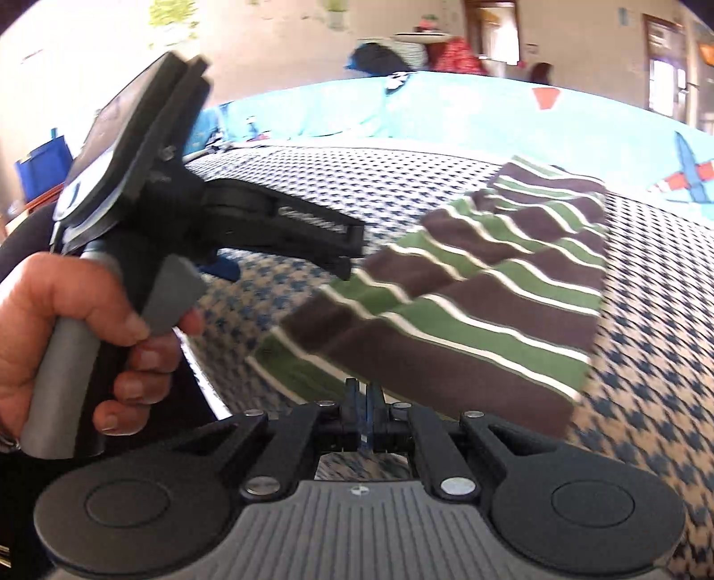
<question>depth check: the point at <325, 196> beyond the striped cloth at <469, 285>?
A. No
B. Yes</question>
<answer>B</answer>
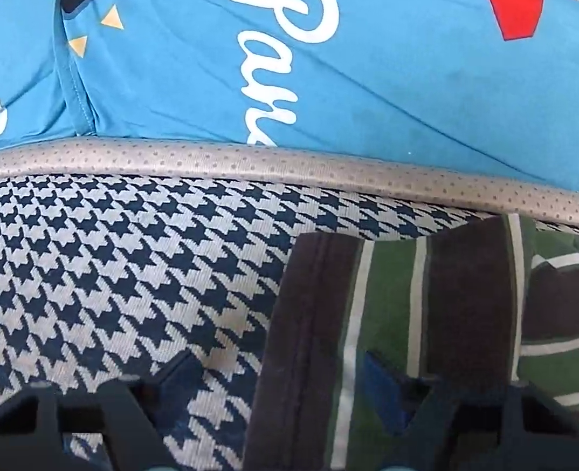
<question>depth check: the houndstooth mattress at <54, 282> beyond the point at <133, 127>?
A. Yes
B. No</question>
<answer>B</answer>
